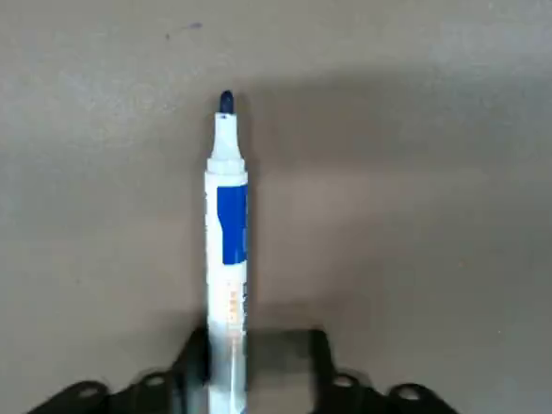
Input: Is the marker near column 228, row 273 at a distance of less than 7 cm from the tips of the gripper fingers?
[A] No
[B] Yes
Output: B
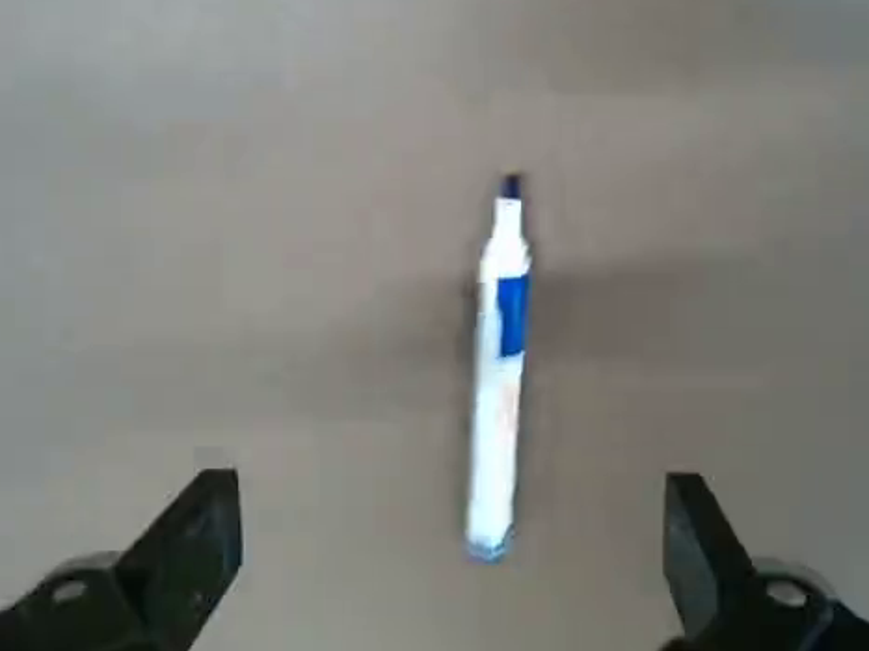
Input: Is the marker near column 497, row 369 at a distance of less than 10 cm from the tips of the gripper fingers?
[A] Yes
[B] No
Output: A
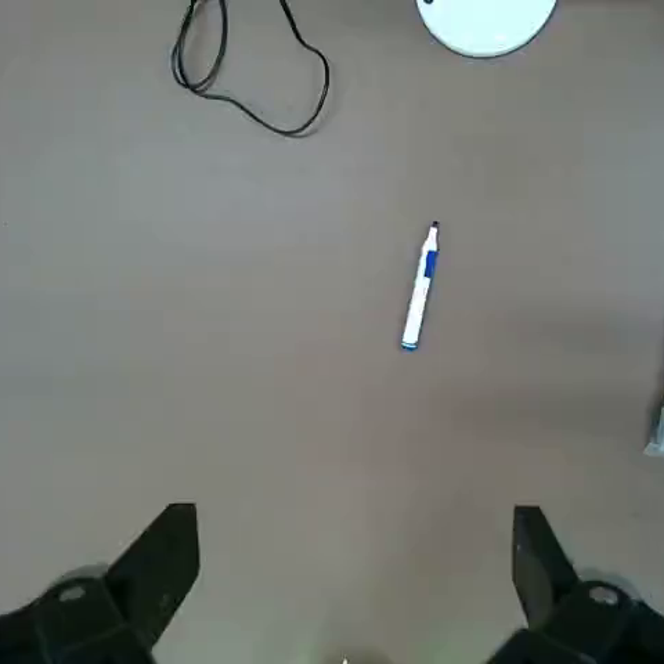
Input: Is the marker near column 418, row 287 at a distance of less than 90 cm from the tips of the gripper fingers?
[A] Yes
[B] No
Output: A
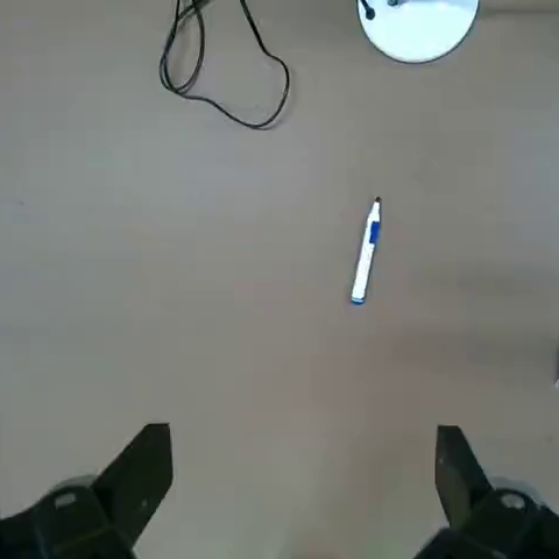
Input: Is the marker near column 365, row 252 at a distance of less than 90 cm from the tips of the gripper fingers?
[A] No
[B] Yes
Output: B
